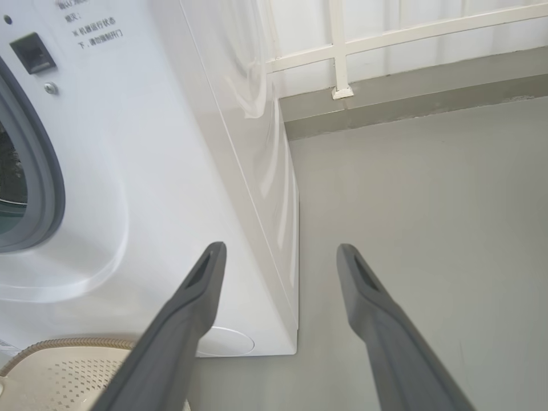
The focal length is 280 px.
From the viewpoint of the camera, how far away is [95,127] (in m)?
0.199

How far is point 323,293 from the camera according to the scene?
506 mm

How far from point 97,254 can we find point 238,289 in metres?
0.160

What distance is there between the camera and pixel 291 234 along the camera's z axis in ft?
1.669

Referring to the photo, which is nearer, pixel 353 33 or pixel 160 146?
pixel 160 146

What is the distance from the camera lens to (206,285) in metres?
0.081

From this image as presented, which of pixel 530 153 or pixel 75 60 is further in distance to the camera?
pixel 530 153

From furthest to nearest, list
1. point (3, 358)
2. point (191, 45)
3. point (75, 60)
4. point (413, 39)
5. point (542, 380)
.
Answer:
1. point (413, 39)
2. point (3, 358)
3. point (542, 380)
4. point (191, 45)
5. point (75, 60)

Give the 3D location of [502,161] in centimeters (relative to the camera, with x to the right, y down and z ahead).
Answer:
(55.0, -10.5, 66.7)

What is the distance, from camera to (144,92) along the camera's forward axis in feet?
0.543

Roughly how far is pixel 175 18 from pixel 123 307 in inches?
12.71

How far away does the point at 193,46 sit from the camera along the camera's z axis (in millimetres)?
185

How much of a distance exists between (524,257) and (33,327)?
2.615 feet

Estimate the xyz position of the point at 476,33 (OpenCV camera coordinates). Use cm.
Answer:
(66.4, -56.2, 89.5)

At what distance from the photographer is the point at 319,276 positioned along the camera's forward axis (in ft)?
1.759

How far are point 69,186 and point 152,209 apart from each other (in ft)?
0.276

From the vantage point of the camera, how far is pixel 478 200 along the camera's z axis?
23.30 inches

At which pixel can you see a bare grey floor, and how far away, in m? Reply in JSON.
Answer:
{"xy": [450, 228], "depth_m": 0.555}
